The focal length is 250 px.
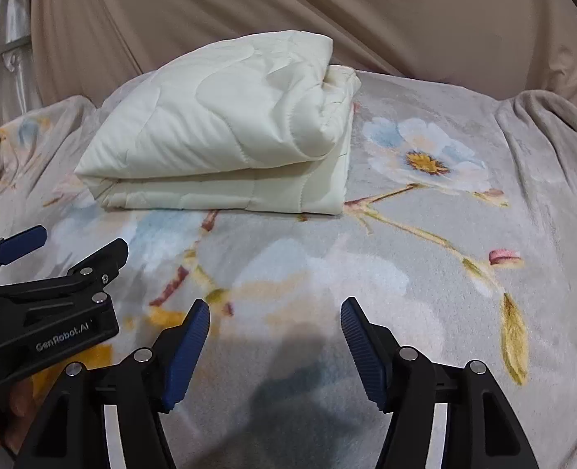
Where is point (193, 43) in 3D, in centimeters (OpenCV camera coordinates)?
(-20.6, -43.0, 42.2)

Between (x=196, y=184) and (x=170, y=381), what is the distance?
157 mm

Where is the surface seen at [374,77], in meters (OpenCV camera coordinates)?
(0.155, -0.279, 0.373)

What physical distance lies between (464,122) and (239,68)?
34.2 centimetres

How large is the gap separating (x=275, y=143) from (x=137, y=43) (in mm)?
608

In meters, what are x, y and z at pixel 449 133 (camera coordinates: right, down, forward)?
(0.220, -0.138, 0.276)

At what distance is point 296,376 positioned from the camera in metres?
0.107

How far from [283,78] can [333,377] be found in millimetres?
192

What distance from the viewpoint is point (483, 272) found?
14.1cm

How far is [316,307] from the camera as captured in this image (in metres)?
0.134

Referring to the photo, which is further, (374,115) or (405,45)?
(405,45)

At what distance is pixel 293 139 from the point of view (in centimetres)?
14.6

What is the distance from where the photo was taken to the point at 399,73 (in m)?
0.428

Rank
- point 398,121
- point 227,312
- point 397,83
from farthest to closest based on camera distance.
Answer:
point 397,83 → point 398,121 → point 227,312

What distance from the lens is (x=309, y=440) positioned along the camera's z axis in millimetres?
84

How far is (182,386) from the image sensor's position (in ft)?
0.231

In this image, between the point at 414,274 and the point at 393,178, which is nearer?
the point at 414,274

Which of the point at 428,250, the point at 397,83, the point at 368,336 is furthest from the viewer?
the point at 397,83

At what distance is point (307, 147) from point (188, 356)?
12.9 centimetres

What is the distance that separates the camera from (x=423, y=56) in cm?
38.1

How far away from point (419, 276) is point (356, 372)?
0.244ft

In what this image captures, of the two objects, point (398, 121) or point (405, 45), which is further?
point (405, 45)

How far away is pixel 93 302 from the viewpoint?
2.94 inches
